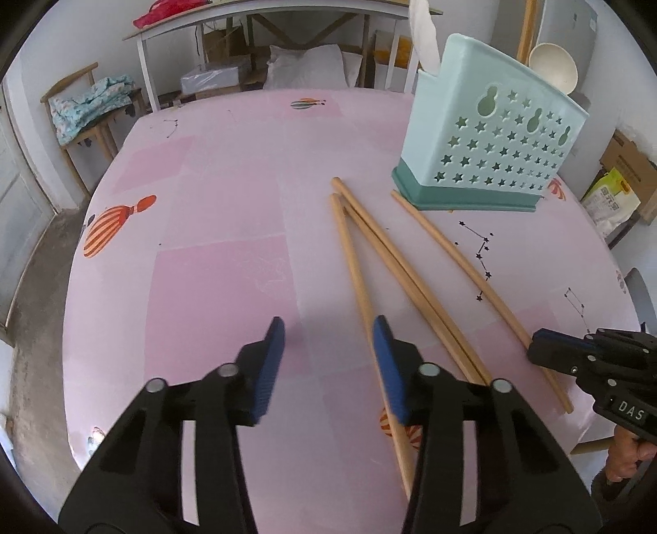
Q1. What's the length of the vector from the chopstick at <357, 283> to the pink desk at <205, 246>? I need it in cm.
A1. Approx. 10.8 centimetres.

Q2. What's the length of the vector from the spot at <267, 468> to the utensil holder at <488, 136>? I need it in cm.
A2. Approx. 25.0 centimetres.

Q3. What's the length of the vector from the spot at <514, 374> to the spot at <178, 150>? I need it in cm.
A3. Approx. 38.2 centimetres.

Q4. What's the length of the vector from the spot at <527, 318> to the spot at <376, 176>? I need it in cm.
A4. Approx. 18.0 centimetres.

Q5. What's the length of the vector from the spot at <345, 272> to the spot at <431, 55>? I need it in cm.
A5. Approx. 15.7 centimetres.

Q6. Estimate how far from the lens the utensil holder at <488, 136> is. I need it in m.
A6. Approx. 0.144 metres.

